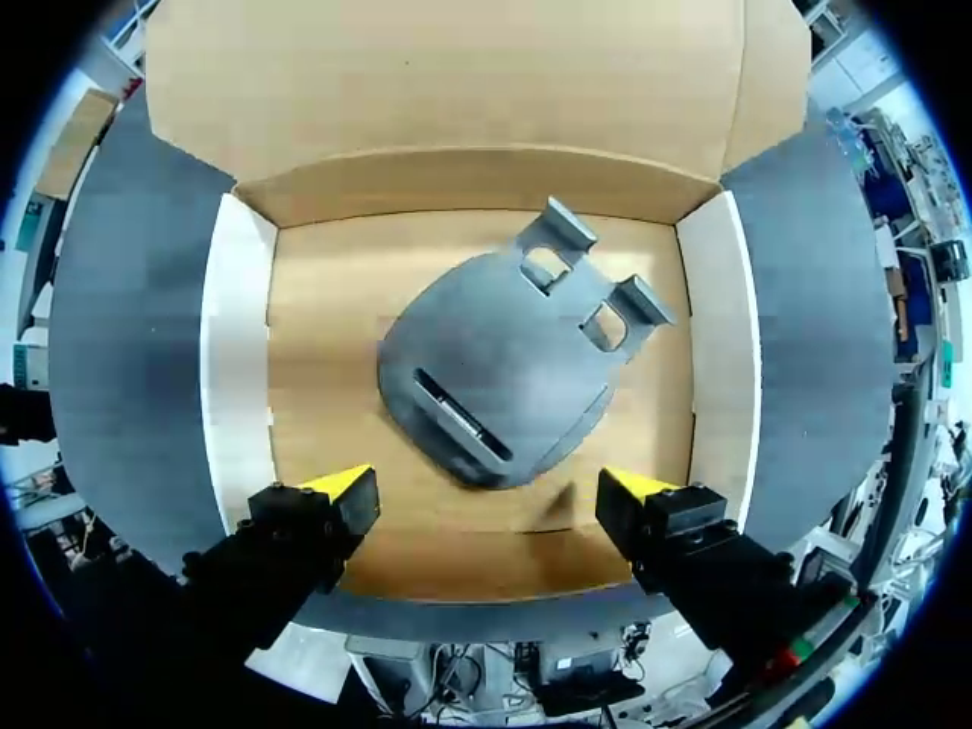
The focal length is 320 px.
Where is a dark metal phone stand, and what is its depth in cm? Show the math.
Location: (501, 372)
Edge pixels: (442, 275), (593, 427)
Size in pixels = √((593 - 442)² + (427 - 275)²) = 214 px
Actual size ≈ 7.0 cm
Depth = focal length × actual size / size in pixels = 320 × 7.0 / 214 = 10.5 cm
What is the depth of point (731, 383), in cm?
9.4
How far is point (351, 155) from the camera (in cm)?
8.5
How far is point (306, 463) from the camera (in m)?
0.112
